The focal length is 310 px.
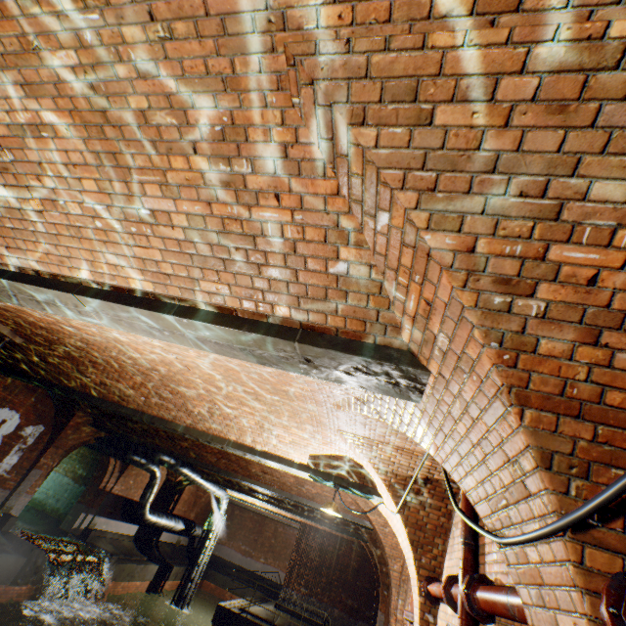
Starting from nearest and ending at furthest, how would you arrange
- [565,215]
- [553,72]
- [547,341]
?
[553,72] → [565,215] → [547,341]

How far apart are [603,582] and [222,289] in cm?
283

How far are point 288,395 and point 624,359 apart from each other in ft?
13.1

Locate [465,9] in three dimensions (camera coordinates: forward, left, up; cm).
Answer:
(120, -59, 117)

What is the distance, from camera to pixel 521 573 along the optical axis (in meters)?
1.90

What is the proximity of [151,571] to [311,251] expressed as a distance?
74.3 feet

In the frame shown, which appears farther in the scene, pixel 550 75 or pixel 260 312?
pixel 260 312

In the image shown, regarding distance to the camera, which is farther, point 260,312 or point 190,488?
point 190,488

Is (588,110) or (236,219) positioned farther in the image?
(236,219)

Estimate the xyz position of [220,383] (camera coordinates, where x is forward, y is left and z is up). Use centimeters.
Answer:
(544, 161, -123)

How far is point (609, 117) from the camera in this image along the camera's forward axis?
4.09 ft

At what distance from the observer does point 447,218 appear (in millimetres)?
1591

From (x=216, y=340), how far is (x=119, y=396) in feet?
20.9

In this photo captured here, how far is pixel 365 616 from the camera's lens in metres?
15.7

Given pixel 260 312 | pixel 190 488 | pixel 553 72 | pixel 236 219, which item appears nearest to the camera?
pixel 553 72

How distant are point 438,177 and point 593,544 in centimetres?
187

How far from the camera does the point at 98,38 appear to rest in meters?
1.71

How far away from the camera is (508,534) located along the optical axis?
6.56 ft

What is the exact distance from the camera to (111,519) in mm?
16781

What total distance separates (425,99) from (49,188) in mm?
3011

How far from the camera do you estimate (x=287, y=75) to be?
155 centimetres

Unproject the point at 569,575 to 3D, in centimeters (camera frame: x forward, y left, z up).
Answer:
(147, -121, -124)

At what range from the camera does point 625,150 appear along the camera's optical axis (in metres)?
1.28
